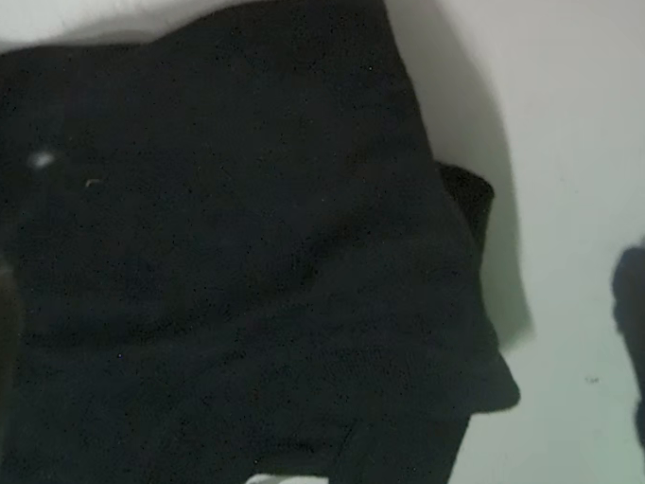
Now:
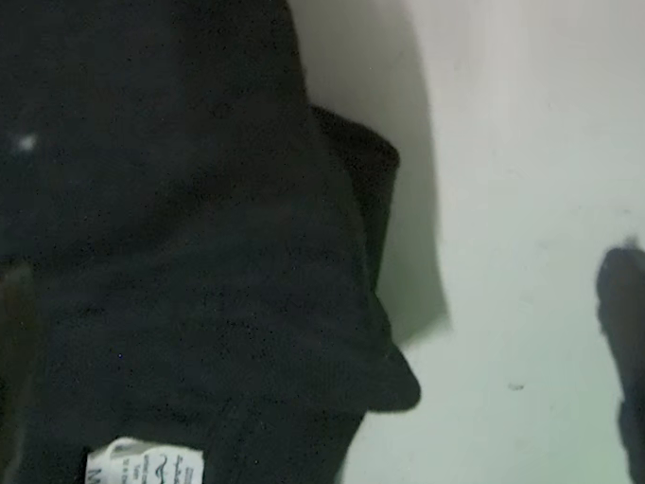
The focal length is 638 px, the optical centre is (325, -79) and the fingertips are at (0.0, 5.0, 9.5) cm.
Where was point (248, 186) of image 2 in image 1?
[380, 228]
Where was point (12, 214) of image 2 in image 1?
[173, 278]
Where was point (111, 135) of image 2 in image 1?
[262, 200]
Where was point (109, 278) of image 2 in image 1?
[252, 325]
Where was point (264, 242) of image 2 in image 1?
[392, 275]
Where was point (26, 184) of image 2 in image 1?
[186, 250]
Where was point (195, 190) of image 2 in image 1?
[331, 238]
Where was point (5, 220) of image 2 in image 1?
[166, 283]
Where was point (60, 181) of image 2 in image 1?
[214, 244]
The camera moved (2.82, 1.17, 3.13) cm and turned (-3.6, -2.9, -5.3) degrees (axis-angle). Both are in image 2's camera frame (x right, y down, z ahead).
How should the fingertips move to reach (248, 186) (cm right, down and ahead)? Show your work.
In image 1: (380, 228)
Lens distortion: small
With the camera's turn undone = (380, 228) rotated by (3.6, 2.9, 5.3) degrees = (384, 186)
Shift in x = 384 - 248 = 136 px
Pixels from centre = 384 - 325 = 59 px
Depth = (focal length * move right - pixels from centre * move ahead) / shift = (638 * 2.82 - 59 * 3.13) / 136 = (1799.16 - 184.67) / 136 = 1614.49 / 136 = 11.9 cm
Right of the camera ~ -1.4 cm
Down from the camera ~ 4.6 cm
Offset = (right, down, depth) - fingertips = (-1.4, 4.6, 11.9) - (0.0, 5.0, 9.5) = (-1.4, -0.4, 2.4) cm
Between the fingers? no
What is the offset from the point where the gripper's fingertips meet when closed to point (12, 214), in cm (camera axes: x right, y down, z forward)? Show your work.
In image 1: (173, 278)
Lens distortion: small
With the camera's turn undone = (173, 278) rotated by (3.6, 2.9, 5.3) degrees = (182, 210)
Shift in x = 182 - 12 = 170 px
Pixels from centre = 182 - 325 = -143 px
Depth = (focal length * move right - pixels from centre * move ahead) / shift = (638 * 2.82 - (-143) * 3.13) / 170 = (1799.16 - (-447.59)) / 170 = 2246.75 / 170 = 13.2 cm
Right of the camera ~ -6.5 cm
Down from the camera ~ 5.7 cm
Offset = (right, down, depth) - fingertips = (-6.5, 5.7, 13.2) - (0.0, 5.0, 9.5) = (-6.5, 0.7, 3.7) cm
Between the fingers? no
